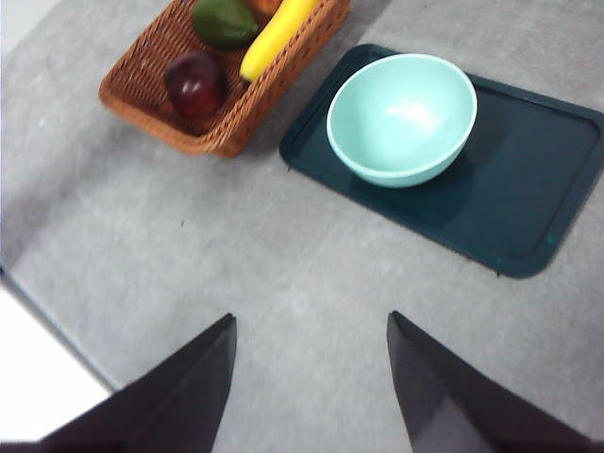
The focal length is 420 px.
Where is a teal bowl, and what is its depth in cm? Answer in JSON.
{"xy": [401, 118], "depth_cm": 40.1}
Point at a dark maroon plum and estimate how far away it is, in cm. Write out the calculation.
Pixel: (193, 75)
Endpoints: (185, 55), (206, 116)
Span in the image = √((206 − 185)² + (116 − 55)²) = 65 px
Real span ≈ 6.5 cm
Depth = focal length × real span ÷ span in the image = 420 × 6.5 ÷ 65 = 42.0 cm
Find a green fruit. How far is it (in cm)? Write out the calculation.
Pixel: (225, 24)
Endpoints: (192, 25), (258, 25)
Span in the image = 258 − 192 = 66 px
Real span ≈ 7.4 cm
Depth = focal length × real span ÷ span in the image = 420 × 7.4 ÷ 66 = 47.1 cm
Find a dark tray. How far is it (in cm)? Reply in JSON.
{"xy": [502, 207], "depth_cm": 35.0}
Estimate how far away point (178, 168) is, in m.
0.472
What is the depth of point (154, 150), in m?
0.494
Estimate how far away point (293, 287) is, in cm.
37.5
